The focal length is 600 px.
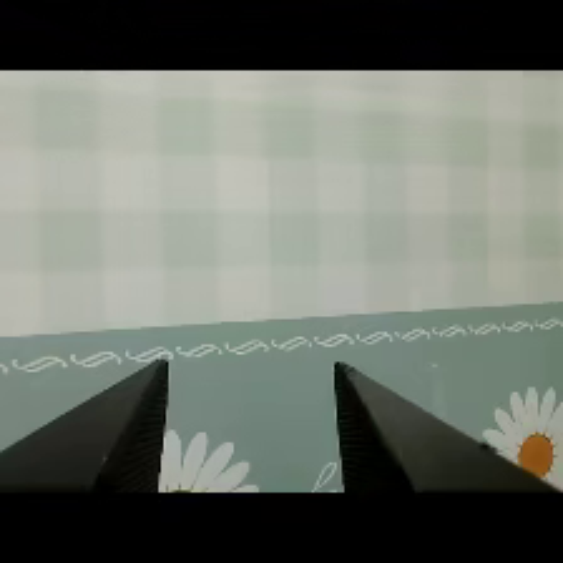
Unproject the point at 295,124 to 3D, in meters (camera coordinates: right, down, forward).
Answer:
(0.024, -0.120, 0.435)

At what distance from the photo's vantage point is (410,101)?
0.470m

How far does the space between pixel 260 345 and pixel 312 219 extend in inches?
3.92

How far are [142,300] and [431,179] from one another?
0.806 feet

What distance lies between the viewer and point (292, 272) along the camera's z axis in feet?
1.437

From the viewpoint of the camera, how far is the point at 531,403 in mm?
516

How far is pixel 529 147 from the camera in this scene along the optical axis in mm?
511

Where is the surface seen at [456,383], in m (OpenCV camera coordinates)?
(0.157, 0.075, 0.490)

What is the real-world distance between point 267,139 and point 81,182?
0.433ft

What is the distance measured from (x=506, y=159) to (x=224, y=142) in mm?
245

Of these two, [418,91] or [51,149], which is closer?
[51,149]

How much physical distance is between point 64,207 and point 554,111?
414mm

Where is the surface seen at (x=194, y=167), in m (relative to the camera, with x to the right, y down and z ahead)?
(-0.046, -0.084, 0.410)

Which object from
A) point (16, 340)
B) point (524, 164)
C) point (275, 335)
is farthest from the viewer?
point (524, 164)

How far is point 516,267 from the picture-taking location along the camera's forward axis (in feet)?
1.674

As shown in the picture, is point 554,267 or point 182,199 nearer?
point 182,199

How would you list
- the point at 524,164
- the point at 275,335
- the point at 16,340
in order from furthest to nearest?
1. the point at 524,164
2. the point at 275,335
3. the point at 16,340

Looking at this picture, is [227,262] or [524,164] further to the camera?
[524,164]

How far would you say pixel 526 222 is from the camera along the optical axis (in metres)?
0.513

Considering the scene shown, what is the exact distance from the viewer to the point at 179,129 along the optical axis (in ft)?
1.330

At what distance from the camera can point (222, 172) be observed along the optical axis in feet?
1.368

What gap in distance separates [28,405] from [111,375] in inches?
2.09

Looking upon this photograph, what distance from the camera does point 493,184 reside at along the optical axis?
499 millimetres
